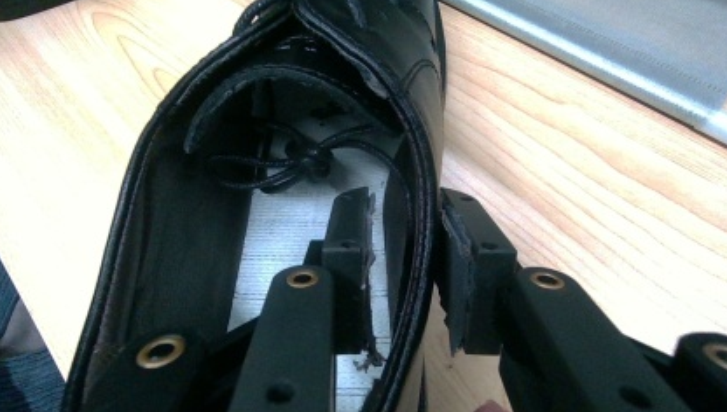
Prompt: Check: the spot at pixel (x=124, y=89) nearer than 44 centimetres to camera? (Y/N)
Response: Y

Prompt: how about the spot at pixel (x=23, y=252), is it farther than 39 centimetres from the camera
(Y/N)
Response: N

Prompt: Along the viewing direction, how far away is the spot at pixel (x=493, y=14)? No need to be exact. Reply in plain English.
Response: Roughly 22 centimetres from the viewpoint.

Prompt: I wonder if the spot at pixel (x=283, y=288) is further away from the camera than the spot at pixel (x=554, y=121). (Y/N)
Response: N

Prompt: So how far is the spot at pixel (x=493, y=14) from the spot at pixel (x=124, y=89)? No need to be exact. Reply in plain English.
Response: I'd say 23 centimetres.

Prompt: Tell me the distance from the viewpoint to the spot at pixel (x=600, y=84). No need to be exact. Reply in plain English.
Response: 20 centimetres, roughly.

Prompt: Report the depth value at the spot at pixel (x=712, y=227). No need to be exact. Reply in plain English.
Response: Estimated at 16 centimetres.

